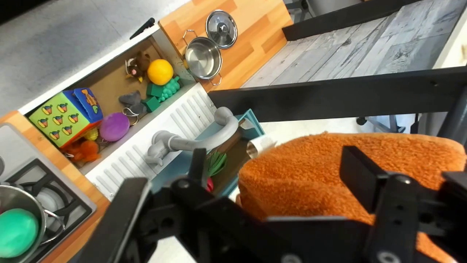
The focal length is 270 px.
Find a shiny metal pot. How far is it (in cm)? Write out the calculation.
Pixel: (203, 57)
Edges: (185, 59), (221, 55)
Apparent size = sqrt((221 - 185)^2 + (59 - 55)^2) = 36 px
Physical size ≈ 8.5 cm
Distance = focal length * physical size / apparent size = 270 * 8.5 / 36 = 63.8 cm
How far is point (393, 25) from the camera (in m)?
0.512
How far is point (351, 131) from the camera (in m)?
1.928
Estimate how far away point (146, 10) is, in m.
1.093
